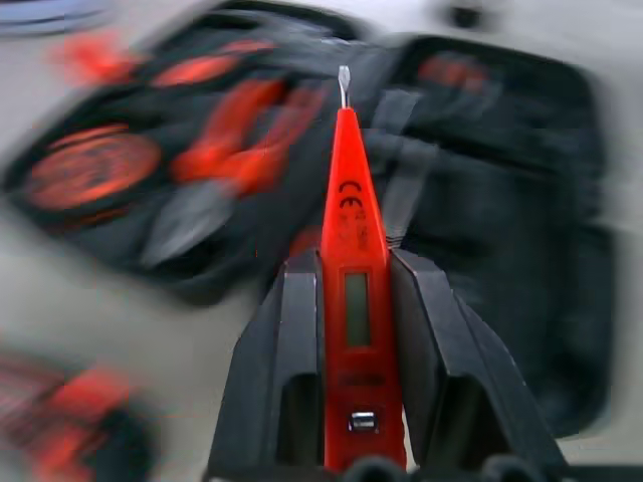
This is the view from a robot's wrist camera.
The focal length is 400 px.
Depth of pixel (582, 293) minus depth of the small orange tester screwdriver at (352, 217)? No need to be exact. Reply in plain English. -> Around 7 centimeters deeper.
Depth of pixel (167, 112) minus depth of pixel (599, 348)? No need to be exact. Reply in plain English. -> Around 8 centimeters deeper.
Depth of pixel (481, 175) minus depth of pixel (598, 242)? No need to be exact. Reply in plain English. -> Around 3 centimeters deeper.
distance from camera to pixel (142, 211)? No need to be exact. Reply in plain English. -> It's 19 centimeters away.
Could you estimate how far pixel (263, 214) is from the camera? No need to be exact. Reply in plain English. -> Roughly 19 centimeters.
